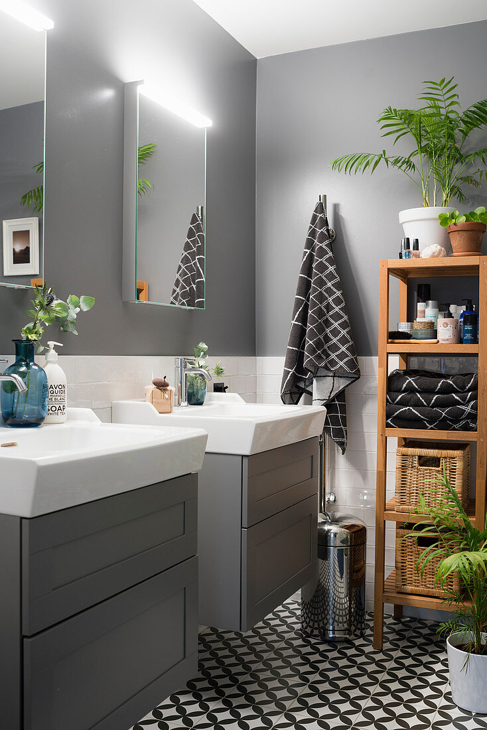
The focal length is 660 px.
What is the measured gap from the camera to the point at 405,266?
2.67 m

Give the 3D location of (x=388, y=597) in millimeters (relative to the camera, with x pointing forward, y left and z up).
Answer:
(2717, -595, -954)

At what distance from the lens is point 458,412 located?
259 cm

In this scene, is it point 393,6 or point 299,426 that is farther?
point 393,6

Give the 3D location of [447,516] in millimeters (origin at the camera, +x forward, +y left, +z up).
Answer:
(2406, -741, -551)

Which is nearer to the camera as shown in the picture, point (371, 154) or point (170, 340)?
point (170, 340)

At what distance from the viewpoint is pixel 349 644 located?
8.91 feet

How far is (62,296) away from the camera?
6.59 ft

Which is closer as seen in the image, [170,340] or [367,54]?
[170,340]

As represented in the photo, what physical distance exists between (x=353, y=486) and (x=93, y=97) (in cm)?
204

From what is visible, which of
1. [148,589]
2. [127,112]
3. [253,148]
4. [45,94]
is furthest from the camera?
[253,148]

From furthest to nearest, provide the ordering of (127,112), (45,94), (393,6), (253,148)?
(253,148) > (393,6) > (127,112) > (45,94)

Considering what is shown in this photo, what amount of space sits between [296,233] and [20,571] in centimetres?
246

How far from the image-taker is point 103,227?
2199mm

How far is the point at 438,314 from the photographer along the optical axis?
2773 millimetres

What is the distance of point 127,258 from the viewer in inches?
90.4

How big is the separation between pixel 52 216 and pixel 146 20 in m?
0.99

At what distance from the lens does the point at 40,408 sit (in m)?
1.71

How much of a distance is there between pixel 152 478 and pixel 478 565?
52.5 inches

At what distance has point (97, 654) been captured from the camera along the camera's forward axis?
1328 millimetres

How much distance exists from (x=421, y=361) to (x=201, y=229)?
1156mm

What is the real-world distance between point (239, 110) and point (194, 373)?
1.45 meters

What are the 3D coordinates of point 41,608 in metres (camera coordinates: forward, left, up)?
(1.17, 0.36, -0.43)
